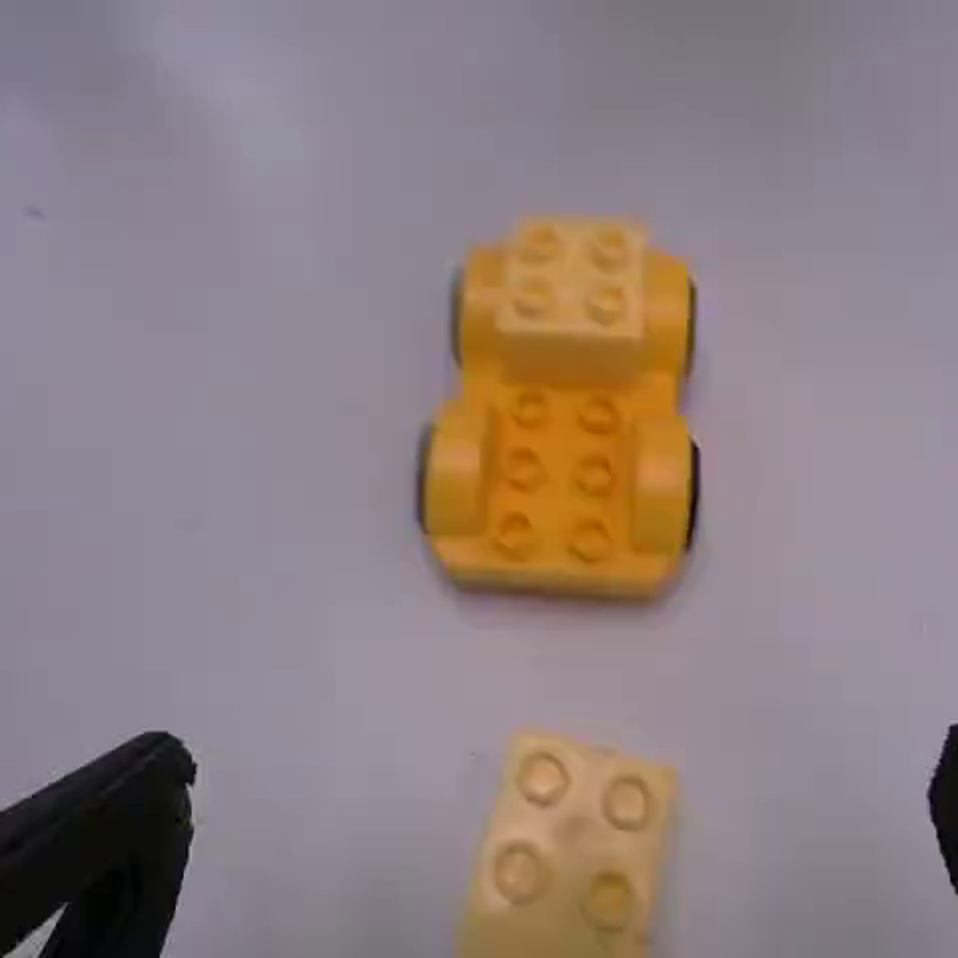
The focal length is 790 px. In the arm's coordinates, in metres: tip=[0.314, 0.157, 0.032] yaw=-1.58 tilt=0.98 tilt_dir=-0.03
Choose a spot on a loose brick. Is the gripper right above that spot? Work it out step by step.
Loose brick: pixel (569, 849)
Where the gripper would land: (558, 830)
Error right in the image ≈ 0.002 m
Error up in the image ≈ -0.003 m
Image right, in the arm's axes = (cos(yaw), sin(yaw)) = (cos(-1.58), sin(-1.58)) = (-0.009, -1.000)
Image up, in the arm's axes = (-sin(yaw), cos(yaw)) = (1.000, -0.009)
Move = error right × image right + error up × image up = 0.002 × (-0.009, -1.000) + (-0.003) × (1.000, -0.009) = (-0.003, -0.002) m
Target = tip + move = (0.314, 0.157) + (-0.003, -0.002) = (0.311, 0.155) m
Distance to move = √((-0.003)² + (-0.002)²) = 0.004 m
Lined up (within 0.02 m)? 0.004 < 0.02, so yes
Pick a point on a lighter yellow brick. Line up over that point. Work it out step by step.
Lighter yellow brick: pixel (573, 300)
Where the gripper would land: (558, 830)
Error right in the image ≈ 0.004 m
Error up in the image ≈ 0.108 m
Image right, in the arm's axes = (cos(yaw), sin(yaw)) = (cos(-1.58), sin(-1.58)) = (-0.009, -1.000)
Image up, in the arm's axes = (-sin(yaw), cos(yaw)) = (1.000, -0.009)
Move = error right × image right + error up × image up = 0.004 × (-0.009, -1.000) + 0.108 × (1.000, -0.009) = (0.108, -0.005) m
Target = tip + move = (0.314, 0.157) + (0.108, -0.005) = (0.422, 0.152) m
Distance to move = √(0.108² + (-0.005)²) = 0.108 m
Lined up before the move (within 0.02 m)? 0.108 ≥ 0.02, so no
